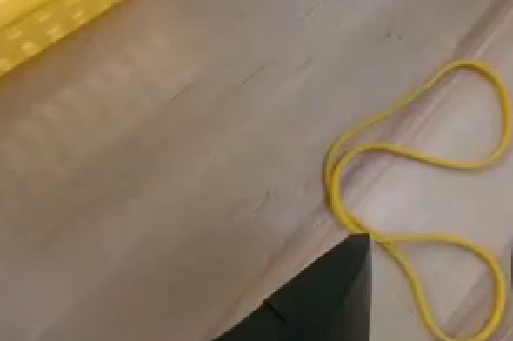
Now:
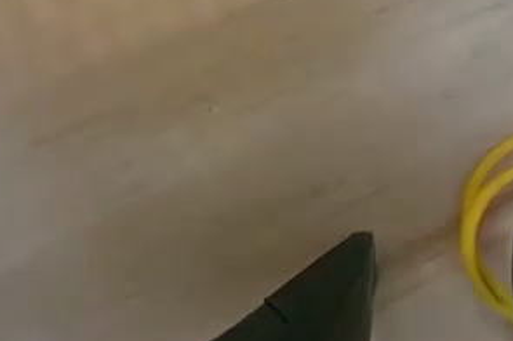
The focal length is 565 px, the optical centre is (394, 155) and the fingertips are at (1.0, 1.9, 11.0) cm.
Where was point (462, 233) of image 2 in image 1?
[332, 203]
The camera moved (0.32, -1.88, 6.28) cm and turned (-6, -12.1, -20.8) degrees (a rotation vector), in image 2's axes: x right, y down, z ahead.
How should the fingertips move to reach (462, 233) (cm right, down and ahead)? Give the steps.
Same point in image 1: (332, 203)
Lens distortion: small
With the camera's turn undone = (332, 203) rotated by (6, 12.1, 20.8) degrees = (447, 141)
Disparity in y = 141 - 233 = -92 px
Pixels from centre = 141 - 155 = -14 px
Depth = (focal length * move down - pixels from centre * move ahead) / disparity = (565 * (-1.88) - (-14) * 6.28) / (-92) = (-1062.2 - (-87.92)) / (-92) = -974.28 / (-92) = 10.6 cm
Right of the camera = (x - centre x) * depth / focal length = (462 - 394) * 10.6 / 565 = 1.3 cm
Down from the camera = (y - centre y) * depth / focal length = (233 - 155) * 10.6 / 565 = 1.5 cm
Offset = (right, down, depth) - fingertips = (1.3, 1.5, 10.6) - (1.0, 1.9, 11.0) = (0.3, -0.4, -0.4) cm
If I closed now, would that point be between the fingertips? yes
